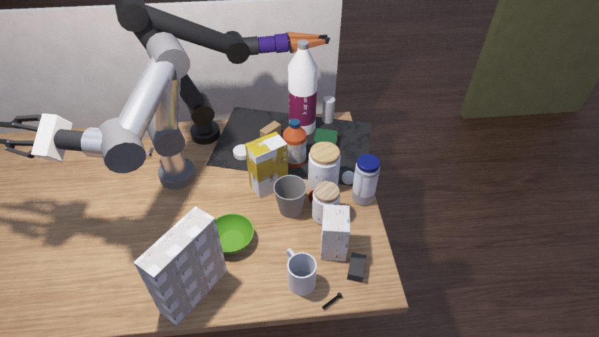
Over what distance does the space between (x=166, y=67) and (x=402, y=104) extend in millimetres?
1816

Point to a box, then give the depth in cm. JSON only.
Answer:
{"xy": [266, 162], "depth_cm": 110.3}

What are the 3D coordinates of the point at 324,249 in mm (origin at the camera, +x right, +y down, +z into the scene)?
(61, 195, 1010)

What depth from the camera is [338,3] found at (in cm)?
151.5

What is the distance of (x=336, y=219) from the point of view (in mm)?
978

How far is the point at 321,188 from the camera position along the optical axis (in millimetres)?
1069

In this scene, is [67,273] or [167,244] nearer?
[167,244]

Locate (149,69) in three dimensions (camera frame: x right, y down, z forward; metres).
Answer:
(-0.332, -0.218, 0.924)

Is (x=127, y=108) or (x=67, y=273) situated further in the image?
(x=67, y=273)

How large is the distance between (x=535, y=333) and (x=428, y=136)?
111.0 centimetres

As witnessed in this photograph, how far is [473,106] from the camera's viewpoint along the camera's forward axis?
92.24 inches

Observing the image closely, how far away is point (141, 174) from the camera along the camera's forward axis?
4.097ft

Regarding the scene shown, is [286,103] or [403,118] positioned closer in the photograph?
[286,103]

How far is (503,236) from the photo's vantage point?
1.834 metres

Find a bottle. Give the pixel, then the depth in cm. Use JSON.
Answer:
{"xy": [303, 87], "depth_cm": 124.0}

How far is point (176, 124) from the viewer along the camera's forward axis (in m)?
1.092

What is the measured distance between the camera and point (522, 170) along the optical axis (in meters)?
2.116

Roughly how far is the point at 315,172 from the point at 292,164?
14.8 cm

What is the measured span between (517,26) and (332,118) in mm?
1226
